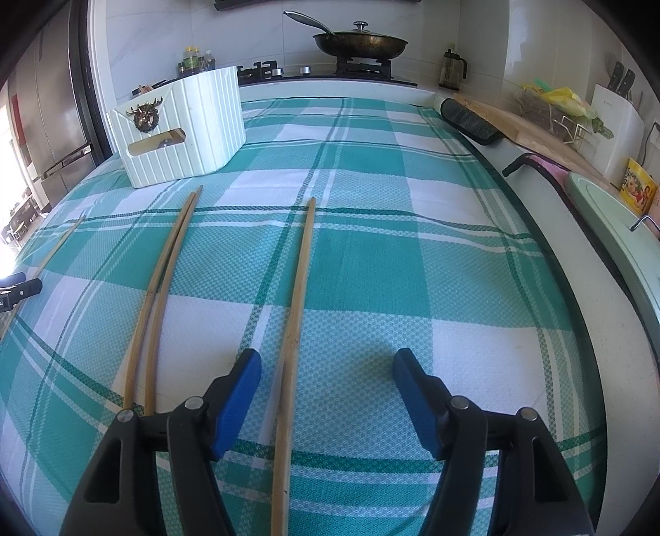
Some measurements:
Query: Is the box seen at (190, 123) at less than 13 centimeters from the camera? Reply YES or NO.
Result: NO
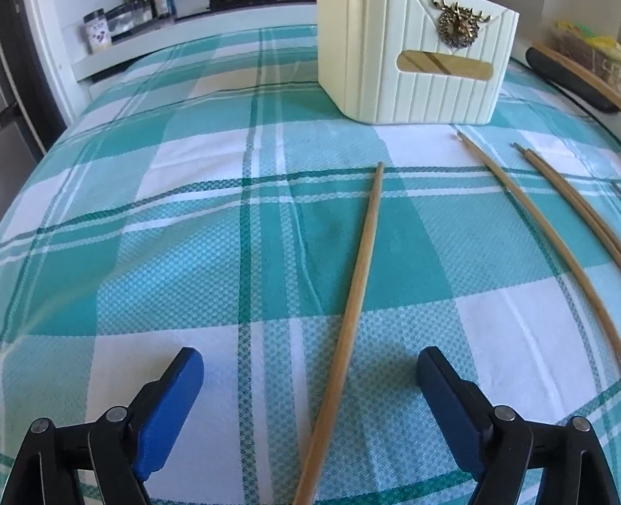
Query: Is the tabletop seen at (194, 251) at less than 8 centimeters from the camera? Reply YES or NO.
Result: NO
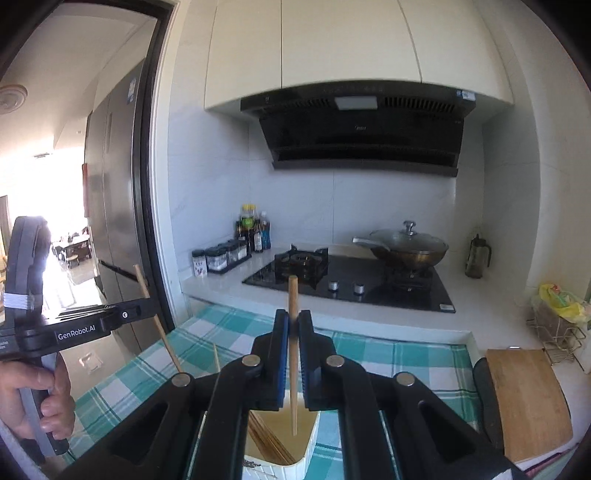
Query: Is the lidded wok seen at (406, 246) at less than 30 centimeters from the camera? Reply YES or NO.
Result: NO
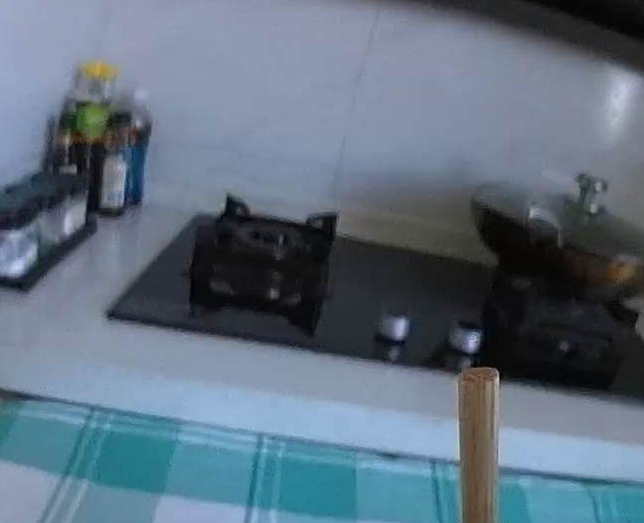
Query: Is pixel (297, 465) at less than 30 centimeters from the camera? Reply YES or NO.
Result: NO
